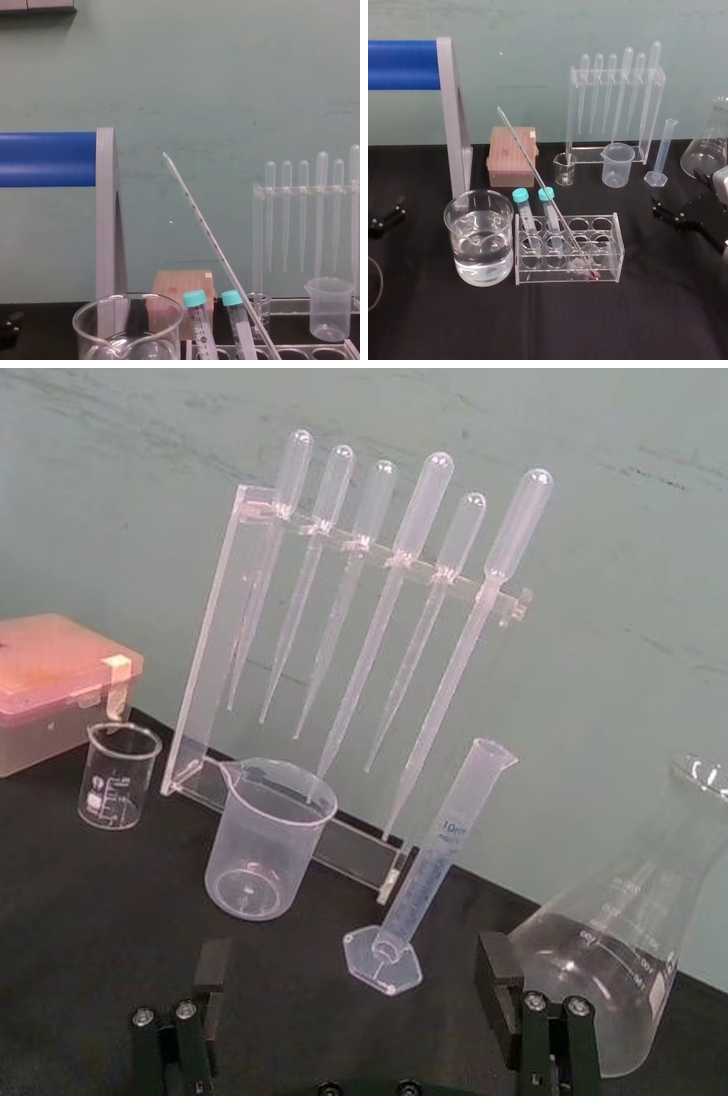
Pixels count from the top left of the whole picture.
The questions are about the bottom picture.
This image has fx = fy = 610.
Q: Please tell me the depth of the cloudy matt plastic cup at 261,842 as seen from the camera. Measure in inches. Digits only.
A: 11.2
Q: Check: pixel 685,685 nearer than 50 inches to camera? (yes/no)
A: Yes.
Q: How far is pixel 684,922 located from the cloudy matt plastic cup at 261,842? Measure in inches. Digits only.
A: 7.2
Q: Please report the distance between the lens and pixel 36,644. Measure in inches. Digits only.
A: 14.6
Q: what depth is pixel 267,473 at
Measure in inches. Digits only.
A: 24.6
Q: From where this photo was taken, how far away is pixel 87,861? Measure in inches. Digits only.
A: 11.8
Q: Tell me the distance between the camera and pixel 684,922. Measure in inches. Digits only.
A: 9.9
Q: How far away does pixel 383,909 sit from the point where this was shot? Measure in inches. Digits only.
A: 13.9
